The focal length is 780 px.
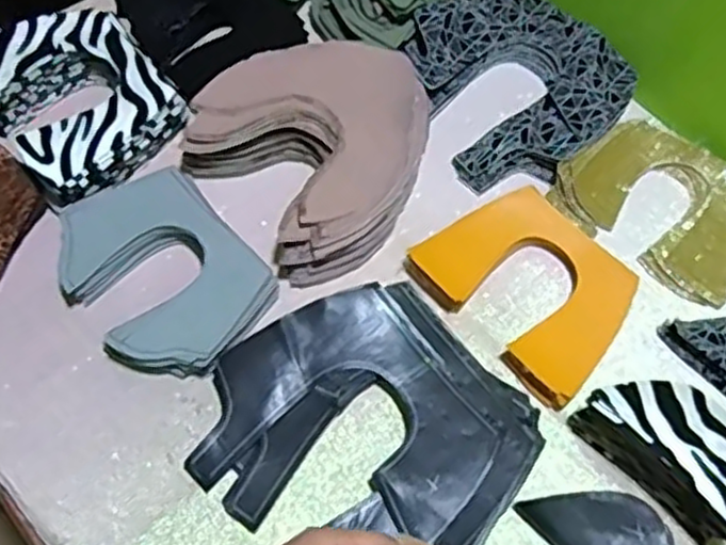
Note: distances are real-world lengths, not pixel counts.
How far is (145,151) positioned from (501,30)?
33.5 cm

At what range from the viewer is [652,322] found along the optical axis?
59.6 cm

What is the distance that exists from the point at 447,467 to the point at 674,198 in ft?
1.015

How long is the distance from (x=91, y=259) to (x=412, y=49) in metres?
0.327

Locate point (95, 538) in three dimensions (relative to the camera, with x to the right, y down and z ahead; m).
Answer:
(-0.171, 0.170, 0.515)

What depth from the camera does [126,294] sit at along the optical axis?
59.8 centimetres

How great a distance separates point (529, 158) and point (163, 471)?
37.4 cm

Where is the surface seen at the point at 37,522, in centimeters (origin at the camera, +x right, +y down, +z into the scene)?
(-20.7, 15.9, 51.3)

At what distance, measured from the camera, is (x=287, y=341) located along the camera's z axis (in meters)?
0.555

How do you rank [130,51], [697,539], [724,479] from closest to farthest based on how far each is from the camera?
1. [724,479]
2. [697,539]
3. [130,51]

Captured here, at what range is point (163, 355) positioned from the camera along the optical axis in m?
0.538

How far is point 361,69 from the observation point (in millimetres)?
632

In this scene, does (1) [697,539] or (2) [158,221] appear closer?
(1) [697,539]

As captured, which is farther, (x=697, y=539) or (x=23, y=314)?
(x=23, y=314)

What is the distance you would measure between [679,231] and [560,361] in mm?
167

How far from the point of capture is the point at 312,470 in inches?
21.34

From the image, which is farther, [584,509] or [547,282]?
[547,282]

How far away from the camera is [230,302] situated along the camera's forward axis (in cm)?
55.5

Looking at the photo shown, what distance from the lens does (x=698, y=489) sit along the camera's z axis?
479 mm

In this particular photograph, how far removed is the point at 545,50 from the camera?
2.294 feet

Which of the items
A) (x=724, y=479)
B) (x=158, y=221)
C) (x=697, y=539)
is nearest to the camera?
(x=724, y=479)

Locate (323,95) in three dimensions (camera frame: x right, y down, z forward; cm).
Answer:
(-3.2, -14.3, 62.9)

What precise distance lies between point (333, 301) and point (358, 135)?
13.4 cm
